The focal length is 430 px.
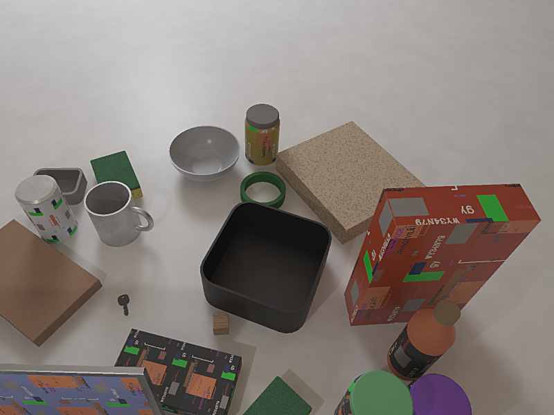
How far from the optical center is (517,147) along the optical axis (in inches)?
40.03

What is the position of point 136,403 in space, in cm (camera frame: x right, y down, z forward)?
(-16.9, 23.5, 51.0)

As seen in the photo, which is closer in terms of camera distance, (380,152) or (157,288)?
(157,288)

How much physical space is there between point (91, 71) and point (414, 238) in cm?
97.5

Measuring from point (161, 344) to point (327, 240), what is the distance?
0.32m

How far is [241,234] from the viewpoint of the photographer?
2.682 feet

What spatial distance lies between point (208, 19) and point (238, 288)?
3.075 feet

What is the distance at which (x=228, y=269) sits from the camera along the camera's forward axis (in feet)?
2.52

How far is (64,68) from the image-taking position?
112.4 cm

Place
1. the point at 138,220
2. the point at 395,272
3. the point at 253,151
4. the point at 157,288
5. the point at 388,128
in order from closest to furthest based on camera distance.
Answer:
the point at 395,272, the point at 157,288, the point at 138,220, the point at 253,151, the point at 388,128

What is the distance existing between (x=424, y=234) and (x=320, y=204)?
1.073ft

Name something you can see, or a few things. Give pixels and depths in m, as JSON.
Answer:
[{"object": "box", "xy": [343, 178], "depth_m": 0.860}, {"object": "bin", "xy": [266, 265], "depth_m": 0.776}, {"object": "jar", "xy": [262, 134], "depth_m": 0.858}]

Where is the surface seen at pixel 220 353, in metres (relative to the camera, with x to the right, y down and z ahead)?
(-0.084, 0.219, 0.636)

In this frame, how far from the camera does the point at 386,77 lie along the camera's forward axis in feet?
3.84

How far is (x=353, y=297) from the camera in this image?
68.8 centimetres

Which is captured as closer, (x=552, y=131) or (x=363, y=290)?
(x=363, y=290)

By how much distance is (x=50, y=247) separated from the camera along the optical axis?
0.75 m

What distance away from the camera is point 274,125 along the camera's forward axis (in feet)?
2.81
